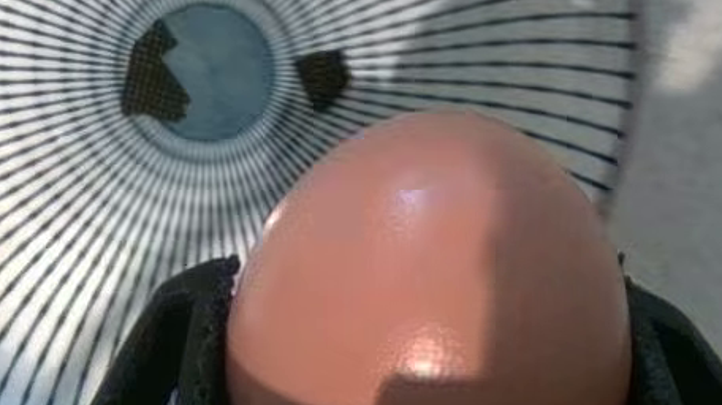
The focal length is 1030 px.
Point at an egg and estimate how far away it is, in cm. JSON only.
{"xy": [428, 364], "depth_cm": 9.1}
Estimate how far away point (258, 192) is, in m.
0.243
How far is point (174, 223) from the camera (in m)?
0.242
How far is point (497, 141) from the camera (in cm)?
9.8
